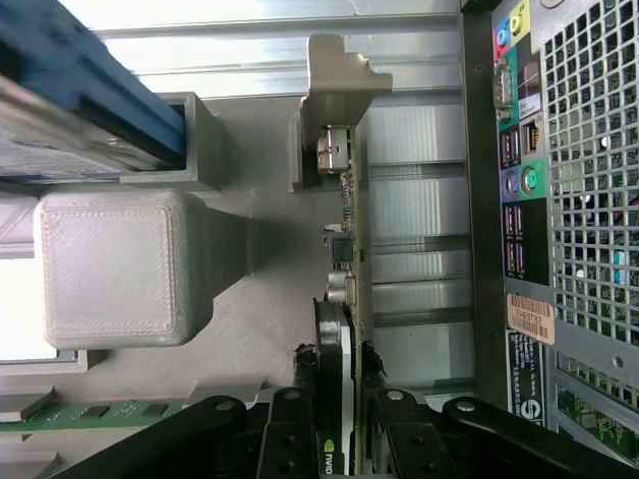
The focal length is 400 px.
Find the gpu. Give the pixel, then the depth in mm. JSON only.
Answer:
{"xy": [351, 250], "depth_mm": 141}

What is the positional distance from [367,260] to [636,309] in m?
0.118

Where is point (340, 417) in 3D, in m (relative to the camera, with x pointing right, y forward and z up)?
(0.007, 0.133, -0.059)

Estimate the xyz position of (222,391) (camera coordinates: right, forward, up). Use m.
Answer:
(-0.050, 0.205, -0.078)

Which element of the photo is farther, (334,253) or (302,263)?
(302,263)

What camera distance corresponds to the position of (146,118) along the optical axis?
0.136 meters

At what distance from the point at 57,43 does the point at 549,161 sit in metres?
0.170

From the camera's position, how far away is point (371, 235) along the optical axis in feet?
0.723

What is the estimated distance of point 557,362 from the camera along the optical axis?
198 millimetres

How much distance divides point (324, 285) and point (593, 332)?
12.0cm

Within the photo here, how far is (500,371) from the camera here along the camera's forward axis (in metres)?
0.208

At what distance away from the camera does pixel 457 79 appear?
0.218 meters

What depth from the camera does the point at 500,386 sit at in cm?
20.8

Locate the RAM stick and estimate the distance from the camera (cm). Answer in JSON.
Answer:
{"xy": [85, 414], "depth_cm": 19.6}

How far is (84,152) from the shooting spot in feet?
0.442

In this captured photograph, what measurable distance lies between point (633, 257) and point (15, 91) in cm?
17.1

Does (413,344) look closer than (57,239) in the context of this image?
No

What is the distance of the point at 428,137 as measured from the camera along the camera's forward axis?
0.219 metres

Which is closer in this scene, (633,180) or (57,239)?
(57,239)
